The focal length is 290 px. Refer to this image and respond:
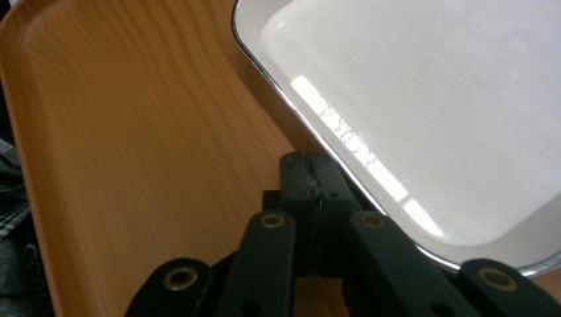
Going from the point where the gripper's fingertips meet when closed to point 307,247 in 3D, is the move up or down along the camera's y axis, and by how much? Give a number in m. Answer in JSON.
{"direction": "down", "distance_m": 0.017}

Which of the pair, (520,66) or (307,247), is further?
(520,66)

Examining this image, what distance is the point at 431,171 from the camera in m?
0.11

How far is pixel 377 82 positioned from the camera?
4.85 inches

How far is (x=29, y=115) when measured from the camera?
15.4cm

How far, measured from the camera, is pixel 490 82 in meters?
0.11

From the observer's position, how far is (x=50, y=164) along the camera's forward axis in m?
0.14

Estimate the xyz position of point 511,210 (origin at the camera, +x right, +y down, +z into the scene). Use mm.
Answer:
(78, 18, 96)

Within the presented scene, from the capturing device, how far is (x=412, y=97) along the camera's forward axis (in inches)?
4.63

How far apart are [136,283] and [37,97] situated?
0.422 ft

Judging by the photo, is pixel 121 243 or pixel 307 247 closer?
pixel 307 247

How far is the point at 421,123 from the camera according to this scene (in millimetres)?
113

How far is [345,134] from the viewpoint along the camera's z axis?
0.387 ft

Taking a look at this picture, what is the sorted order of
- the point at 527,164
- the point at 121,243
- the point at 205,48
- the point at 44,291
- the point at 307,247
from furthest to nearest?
the point at 44,291, the point at 205,48, the point at 121,243, the point at 527,164, the point at 307,247

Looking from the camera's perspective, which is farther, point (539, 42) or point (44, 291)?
point (44, 291)

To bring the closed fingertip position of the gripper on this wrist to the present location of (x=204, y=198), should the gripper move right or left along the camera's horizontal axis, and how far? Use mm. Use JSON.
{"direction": "left", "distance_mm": 41}

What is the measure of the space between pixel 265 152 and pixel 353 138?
0.123 feet

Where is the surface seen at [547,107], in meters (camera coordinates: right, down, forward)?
(0.098, -0.019, 0.105)

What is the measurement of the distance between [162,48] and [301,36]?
0.255 feet

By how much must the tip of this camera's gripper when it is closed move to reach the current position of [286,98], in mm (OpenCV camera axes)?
(-6, -31, 3)

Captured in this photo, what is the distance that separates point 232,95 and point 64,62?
0.12 meters

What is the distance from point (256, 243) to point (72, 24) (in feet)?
0.67

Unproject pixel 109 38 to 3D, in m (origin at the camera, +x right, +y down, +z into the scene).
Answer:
(-0.102, -0.071, 0.171)

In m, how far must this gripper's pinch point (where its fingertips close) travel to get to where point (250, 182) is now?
0.02

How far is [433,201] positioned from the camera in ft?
0.34

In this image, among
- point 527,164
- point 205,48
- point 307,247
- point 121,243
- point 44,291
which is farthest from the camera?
point 44,291

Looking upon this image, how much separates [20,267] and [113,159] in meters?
0.10
